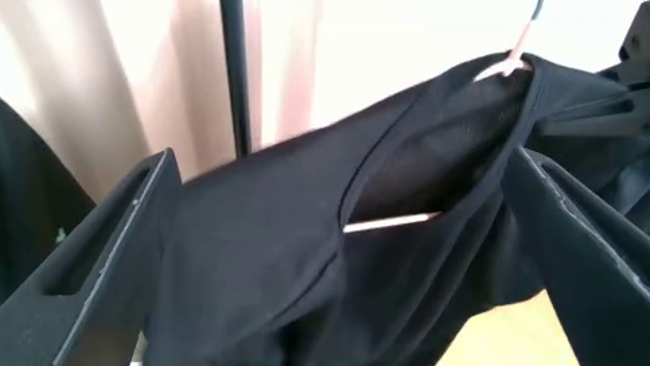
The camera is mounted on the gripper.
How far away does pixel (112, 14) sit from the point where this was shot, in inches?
Maybe 22.8 in.
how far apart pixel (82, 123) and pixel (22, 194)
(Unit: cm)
Roughly 22.9 cm.
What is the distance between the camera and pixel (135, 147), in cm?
Roughly 73.6 cm.
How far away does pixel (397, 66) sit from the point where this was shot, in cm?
About 103.2 cm.
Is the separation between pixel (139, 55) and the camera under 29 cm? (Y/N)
N
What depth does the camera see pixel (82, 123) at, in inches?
Roughly 25.7 in from the viewpoint.
